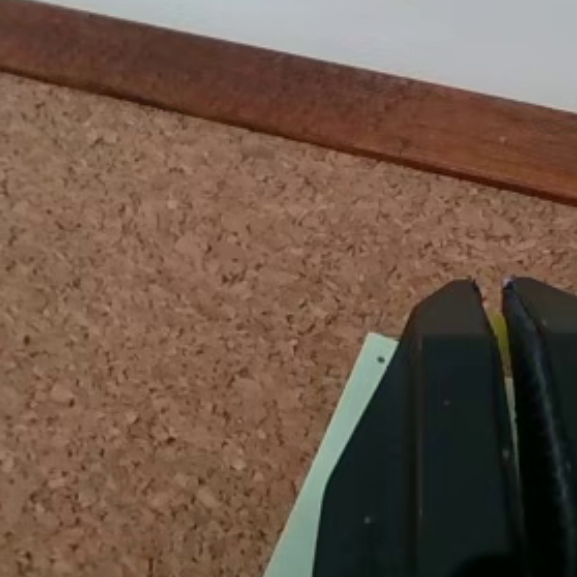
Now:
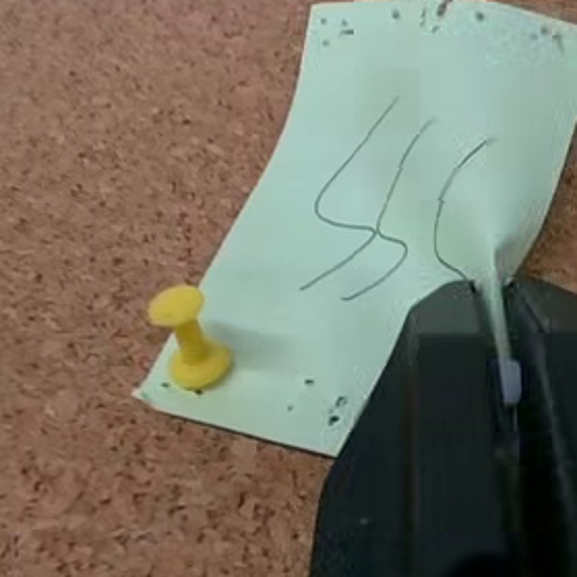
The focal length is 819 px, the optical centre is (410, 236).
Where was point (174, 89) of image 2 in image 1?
[153, 382]
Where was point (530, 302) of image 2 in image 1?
on the gripper
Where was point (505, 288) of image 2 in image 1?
on the gripper
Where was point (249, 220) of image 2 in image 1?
out of view
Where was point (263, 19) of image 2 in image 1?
[272, 254]
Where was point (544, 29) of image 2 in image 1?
out of view
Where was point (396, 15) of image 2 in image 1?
hidden
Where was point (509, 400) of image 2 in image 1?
on the gripper
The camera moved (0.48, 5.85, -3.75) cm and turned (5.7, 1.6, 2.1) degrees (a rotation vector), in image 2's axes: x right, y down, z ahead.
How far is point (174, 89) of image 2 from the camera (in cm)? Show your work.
Same point in image 1: (153, 382)
Lens distortion: small
With the camera's turn undone = (153, 382) rotated by (-5.7, -1.6, -2.1) degrees = (128, 480)
Shift in y = 480 - 89 = 391 px
Pixels from centre = 480 - 236 = 244 px
Depth = (focal length * move down - pixels from centre * move ahead) / shift = (819 * 5.85 - 244 * (-3.75)) / 391 = (4791.15 - (-915)) / 391 = 5706.15 / 391 = 14.6 cm
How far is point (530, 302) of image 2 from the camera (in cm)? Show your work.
Same point in image 1: it moves with the camera, so can't triangulate
Estimated depth ~ 8.9 cm
